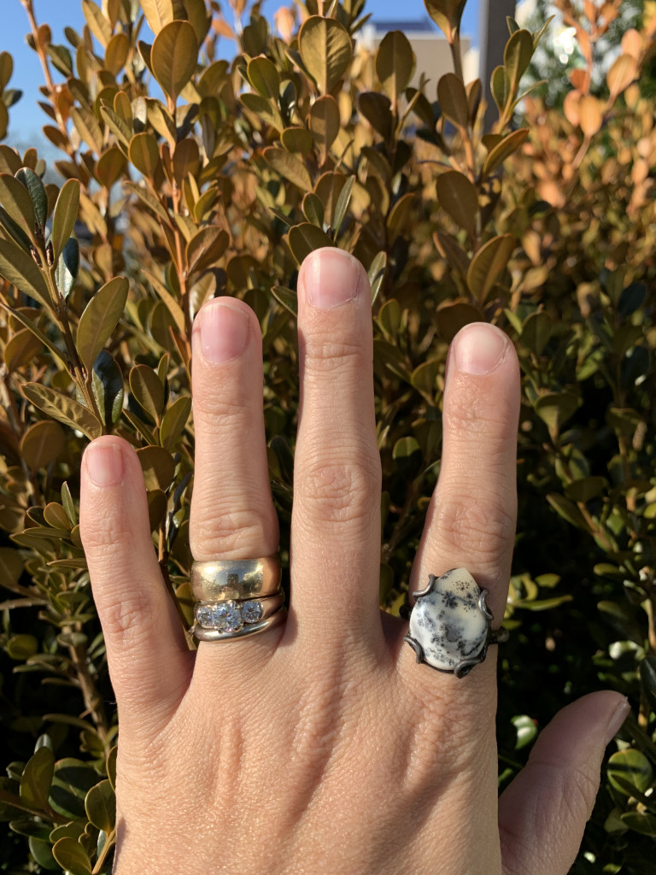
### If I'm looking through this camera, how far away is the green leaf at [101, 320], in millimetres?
Roughly 204mm from the viewpoint.

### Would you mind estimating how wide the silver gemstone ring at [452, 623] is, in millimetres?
Close to 21mm.

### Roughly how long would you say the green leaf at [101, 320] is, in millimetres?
Maybe 20mm.

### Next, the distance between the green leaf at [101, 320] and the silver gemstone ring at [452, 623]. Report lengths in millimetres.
I get 101mm.

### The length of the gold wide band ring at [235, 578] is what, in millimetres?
I make the gold wide band ring at [235, 578] about 20mm.

